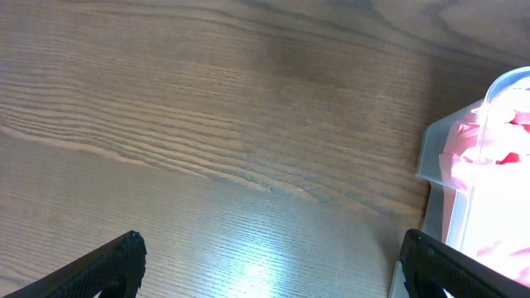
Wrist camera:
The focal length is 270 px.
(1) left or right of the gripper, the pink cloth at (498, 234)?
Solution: right
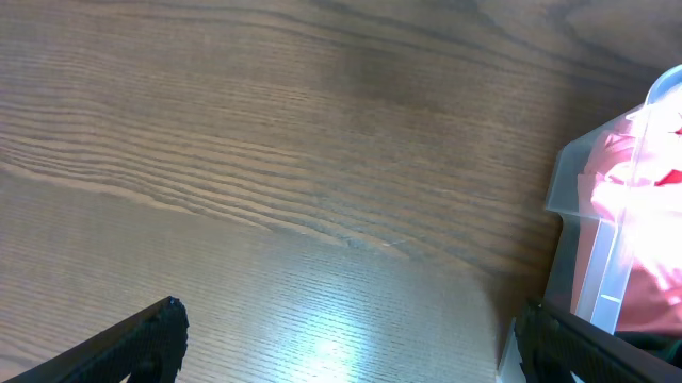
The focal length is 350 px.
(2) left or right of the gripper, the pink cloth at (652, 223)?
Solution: right
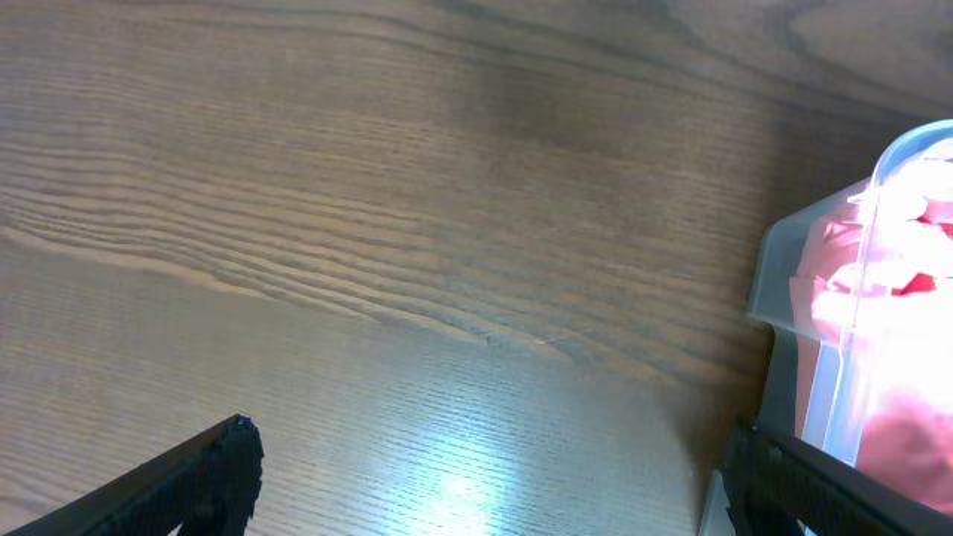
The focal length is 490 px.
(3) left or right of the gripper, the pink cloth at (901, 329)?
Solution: right
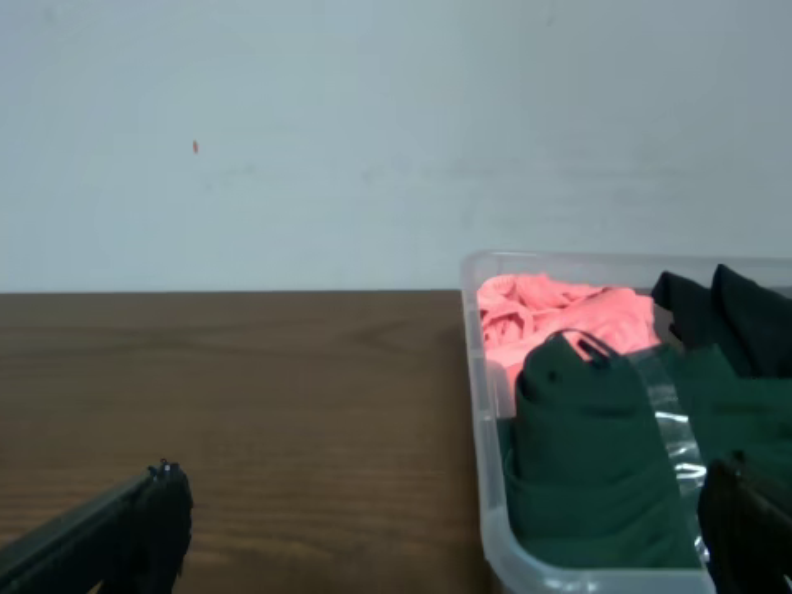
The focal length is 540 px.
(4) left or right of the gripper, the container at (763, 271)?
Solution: right
